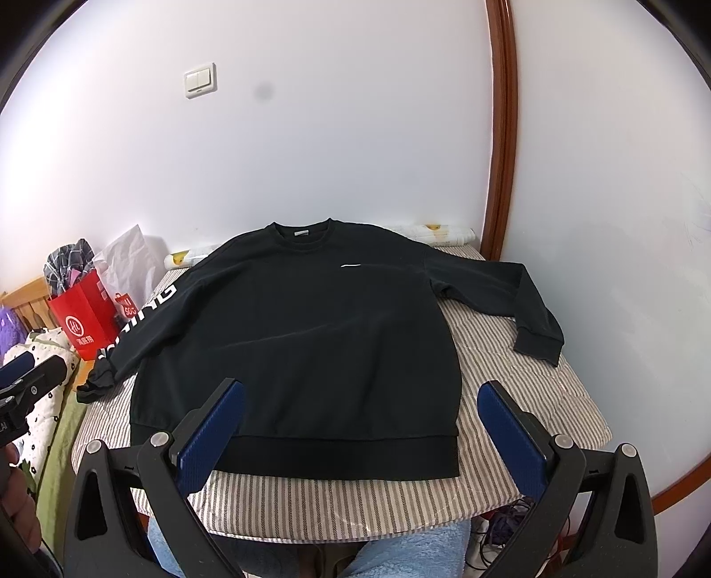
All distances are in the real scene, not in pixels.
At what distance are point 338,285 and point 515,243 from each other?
52.4 centimetres

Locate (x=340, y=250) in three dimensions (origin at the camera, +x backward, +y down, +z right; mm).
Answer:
(-675, -132, -52)

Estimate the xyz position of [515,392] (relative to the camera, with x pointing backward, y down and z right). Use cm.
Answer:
(-35.6, 13.6, 23.4)

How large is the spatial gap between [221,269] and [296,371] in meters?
0.378

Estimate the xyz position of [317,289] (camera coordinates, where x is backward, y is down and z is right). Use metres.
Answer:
(-0.564, -0.029, -0.089)

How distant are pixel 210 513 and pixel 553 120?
942 mm

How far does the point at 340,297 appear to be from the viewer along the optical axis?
537mm

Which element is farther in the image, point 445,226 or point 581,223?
point 445,226

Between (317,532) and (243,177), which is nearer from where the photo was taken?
(317,532)

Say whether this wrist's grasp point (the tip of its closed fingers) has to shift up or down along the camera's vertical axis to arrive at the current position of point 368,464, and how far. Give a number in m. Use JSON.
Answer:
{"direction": "down", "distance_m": 0.150}

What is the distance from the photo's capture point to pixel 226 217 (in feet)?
2.226

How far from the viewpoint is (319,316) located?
1.603 feet

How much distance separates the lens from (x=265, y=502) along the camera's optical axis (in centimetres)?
24.4

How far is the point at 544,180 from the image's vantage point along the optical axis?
51.8 cm

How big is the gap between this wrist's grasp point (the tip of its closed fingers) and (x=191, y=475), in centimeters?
8.9

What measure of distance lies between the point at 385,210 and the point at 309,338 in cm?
45.5

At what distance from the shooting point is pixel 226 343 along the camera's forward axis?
1.424ft

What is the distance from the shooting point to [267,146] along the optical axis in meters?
0.588

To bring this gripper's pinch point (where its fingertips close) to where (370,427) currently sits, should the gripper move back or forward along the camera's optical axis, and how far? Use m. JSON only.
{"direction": "forward", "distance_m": 0.186}

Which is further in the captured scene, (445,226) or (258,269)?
(445,226)

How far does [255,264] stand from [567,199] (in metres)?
0.759

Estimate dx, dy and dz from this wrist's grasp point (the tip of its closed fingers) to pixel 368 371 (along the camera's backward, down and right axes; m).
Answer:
(-0.252, 0.059, 0.009)

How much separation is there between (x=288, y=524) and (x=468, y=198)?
0.847m

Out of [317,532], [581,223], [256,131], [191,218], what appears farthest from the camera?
[191,218]

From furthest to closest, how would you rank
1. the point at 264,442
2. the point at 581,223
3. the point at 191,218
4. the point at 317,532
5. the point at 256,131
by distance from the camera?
1. the point at 191,218
2. the point at 256,131
3. the point at 581,223
4. the point at 264,442
5. the point at 317,532

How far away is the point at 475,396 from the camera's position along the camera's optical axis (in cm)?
36.1

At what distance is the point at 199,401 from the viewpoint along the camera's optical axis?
0.333 metres
